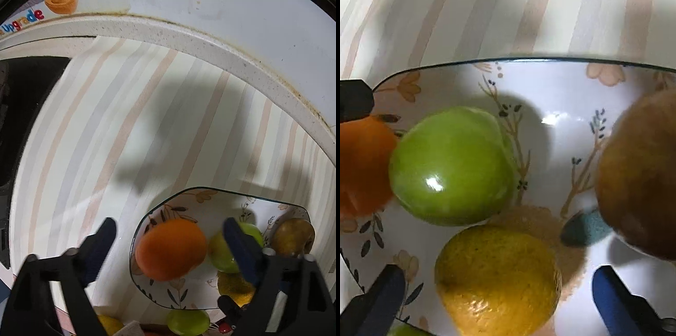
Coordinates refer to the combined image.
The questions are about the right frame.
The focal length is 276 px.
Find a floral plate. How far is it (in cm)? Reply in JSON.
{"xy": [641, 80], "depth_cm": 10.5}
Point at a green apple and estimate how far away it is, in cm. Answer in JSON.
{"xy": [453, 167], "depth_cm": 10.7}
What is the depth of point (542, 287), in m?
0.103
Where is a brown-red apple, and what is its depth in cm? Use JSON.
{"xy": [672, 173], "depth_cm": 7.2}
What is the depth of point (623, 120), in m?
0.086
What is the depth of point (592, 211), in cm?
13.4
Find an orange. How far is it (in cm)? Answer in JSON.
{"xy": [347, 167], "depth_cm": 12.5}
